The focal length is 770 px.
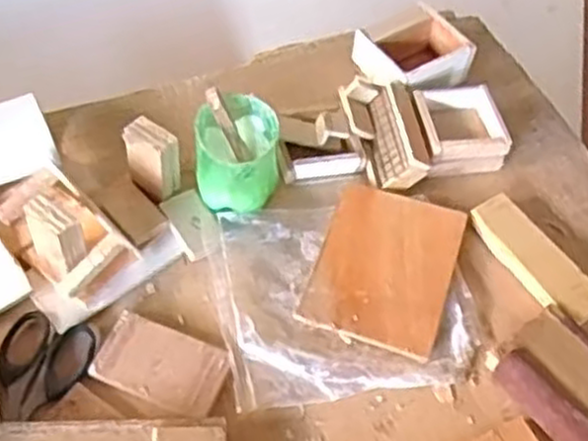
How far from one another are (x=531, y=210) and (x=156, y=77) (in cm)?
56.6

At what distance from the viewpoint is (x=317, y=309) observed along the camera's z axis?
1.627ft

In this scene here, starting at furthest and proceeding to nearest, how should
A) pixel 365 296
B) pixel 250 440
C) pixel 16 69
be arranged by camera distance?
1. pixel 16 69
2. pixel 365 296
3. pixel 250 440

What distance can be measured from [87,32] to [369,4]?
37.2 centimetres

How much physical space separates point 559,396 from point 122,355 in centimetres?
26.2

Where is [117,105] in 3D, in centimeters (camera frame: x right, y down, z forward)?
(-13.9, -9.1, 59.7)

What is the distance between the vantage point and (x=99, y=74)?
3.117ft

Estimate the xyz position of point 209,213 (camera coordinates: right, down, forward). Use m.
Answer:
(-0.059, -0.005, 0.527)

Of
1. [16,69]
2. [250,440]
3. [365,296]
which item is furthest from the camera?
[16,69]

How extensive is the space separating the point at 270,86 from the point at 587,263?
0.27 m

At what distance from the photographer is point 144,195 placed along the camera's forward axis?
53.1 centimetres

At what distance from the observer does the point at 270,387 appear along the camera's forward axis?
463 millimetres

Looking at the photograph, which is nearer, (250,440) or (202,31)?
(250,440)

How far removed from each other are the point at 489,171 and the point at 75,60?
0.57 metres

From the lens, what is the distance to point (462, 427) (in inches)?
18.33

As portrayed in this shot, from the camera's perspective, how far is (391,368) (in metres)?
0.48

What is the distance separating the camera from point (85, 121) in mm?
583

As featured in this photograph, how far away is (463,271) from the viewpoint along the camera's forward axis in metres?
0.53

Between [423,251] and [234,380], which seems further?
[423,251]

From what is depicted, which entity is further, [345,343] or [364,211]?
[364,211]

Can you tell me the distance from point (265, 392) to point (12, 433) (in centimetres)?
14.6

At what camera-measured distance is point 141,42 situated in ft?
3.15

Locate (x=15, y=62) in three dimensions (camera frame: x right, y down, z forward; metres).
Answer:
(-0.341, -0.193, 0.922)
